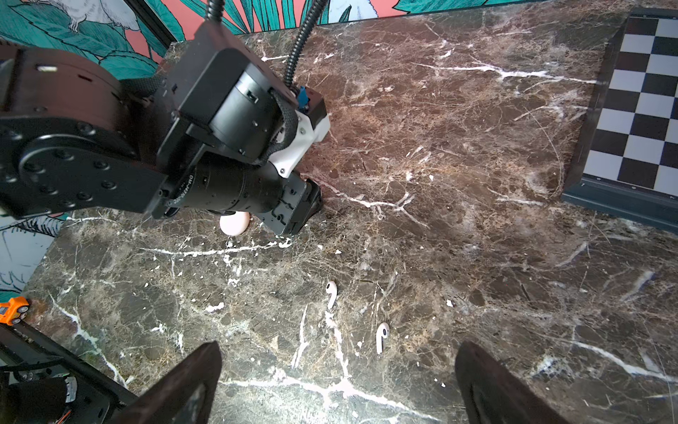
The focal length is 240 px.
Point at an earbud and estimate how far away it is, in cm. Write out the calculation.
Location: (382, 330)
Opposite edges: (376, 348), (386, 323)
Size in pixels = sqrt((386 - 376)^2 + (348 - 323)^2) = 27 px
Real size: about 3.0 cm
Distance = focal length * real size / size in pixels = 240 * 3.0 / 27 = 26.7 cm
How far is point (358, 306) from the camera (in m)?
0.302
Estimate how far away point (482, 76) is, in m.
0.367
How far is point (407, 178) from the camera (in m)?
0.344
